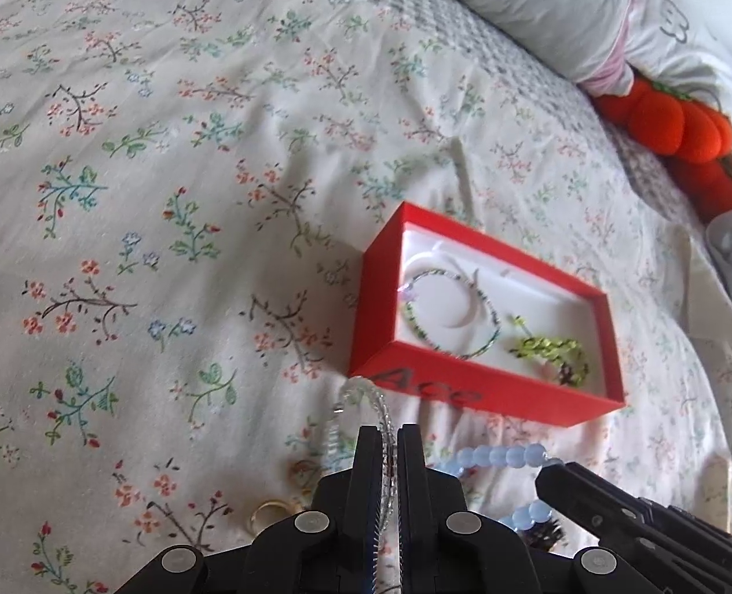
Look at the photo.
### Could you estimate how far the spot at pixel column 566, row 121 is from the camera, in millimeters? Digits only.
507

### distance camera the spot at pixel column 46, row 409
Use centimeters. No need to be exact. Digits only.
15

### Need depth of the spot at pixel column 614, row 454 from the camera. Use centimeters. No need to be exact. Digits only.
30

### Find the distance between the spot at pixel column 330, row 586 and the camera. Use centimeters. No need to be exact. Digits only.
6

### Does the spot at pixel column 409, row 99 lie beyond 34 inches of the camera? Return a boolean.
False

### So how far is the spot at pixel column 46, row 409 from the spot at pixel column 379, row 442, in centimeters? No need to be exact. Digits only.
16

